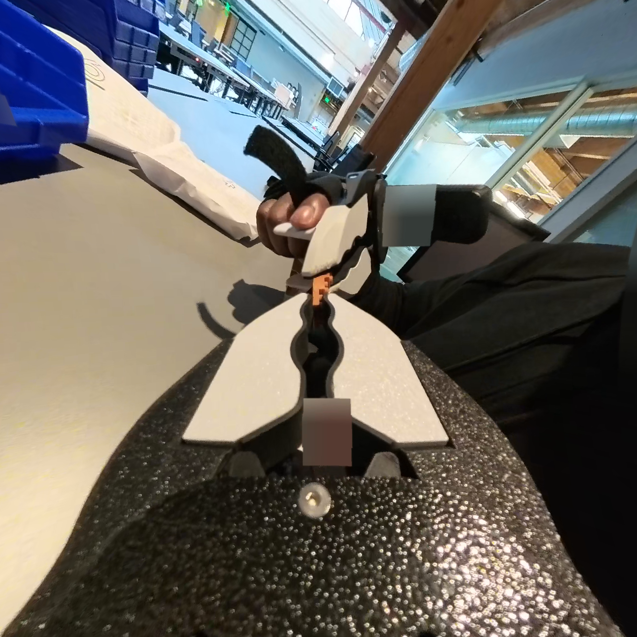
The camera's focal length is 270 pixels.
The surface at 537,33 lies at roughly 2971 millimeters from the camera.
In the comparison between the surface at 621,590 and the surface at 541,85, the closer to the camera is the surface at 621,590.
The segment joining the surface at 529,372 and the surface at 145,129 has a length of 547 millimeters.
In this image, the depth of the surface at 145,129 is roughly 379 millimeters.
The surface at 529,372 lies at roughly 223 millimeters from the camera.
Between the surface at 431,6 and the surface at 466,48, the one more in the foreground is the surface at 466,48.
